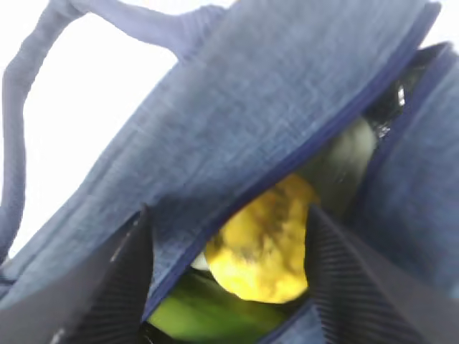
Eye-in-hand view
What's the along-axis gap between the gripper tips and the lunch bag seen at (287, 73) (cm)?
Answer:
1.0 centimetres
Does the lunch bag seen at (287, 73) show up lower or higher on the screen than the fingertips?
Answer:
higher
